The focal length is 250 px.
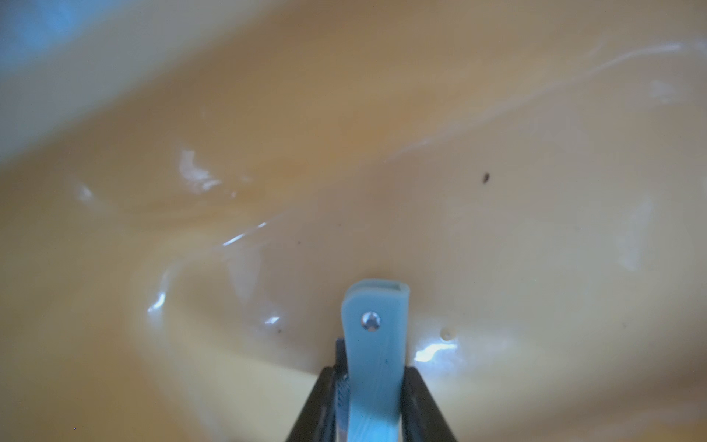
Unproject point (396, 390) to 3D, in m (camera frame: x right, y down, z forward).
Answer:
(0.012, 0.049, 0.081)

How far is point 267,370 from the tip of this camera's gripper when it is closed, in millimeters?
36

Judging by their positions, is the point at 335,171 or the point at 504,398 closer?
the point at 335,171

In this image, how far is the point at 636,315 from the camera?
3.59 inches

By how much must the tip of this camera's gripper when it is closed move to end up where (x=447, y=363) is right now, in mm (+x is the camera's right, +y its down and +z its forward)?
(34, -2, 2)

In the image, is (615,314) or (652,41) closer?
(652,41)

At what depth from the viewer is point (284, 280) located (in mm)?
88

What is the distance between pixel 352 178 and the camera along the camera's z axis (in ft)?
0.26

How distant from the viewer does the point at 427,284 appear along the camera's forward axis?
0.293 feet

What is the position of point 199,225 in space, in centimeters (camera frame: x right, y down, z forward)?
(-5.4, -0.1, 8.4)

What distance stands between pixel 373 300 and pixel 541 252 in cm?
6.1

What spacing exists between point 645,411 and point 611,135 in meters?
0.11

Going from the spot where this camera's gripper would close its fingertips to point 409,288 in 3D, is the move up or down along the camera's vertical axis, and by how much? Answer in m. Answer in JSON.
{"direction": "up", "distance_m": 0.031}

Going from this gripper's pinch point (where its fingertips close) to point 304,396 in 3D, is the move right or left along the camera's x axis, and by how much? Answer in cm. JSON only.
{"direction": "left", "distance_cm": 2.2}

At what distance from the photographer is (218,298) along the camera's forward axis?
0.292ft

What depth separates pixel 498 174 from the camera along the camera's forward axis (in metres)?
0.08

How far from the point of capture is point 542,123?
0.248ft

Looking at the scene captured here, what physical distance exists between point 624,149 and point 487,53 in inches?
2.05

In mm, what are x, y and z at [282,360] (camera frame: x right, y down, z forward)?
(-30, 47, 96)

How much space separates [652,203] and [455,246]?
6.5cm

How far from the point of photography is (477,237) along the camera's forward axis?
0.09 m

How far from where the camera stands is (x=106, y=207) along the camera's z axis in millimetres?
83

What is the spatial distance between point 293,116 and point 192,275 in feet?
0.20

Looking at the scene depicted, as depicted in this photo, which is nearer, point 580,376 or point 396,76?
point 396,76

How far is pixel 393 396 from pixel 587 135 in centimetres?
9.8
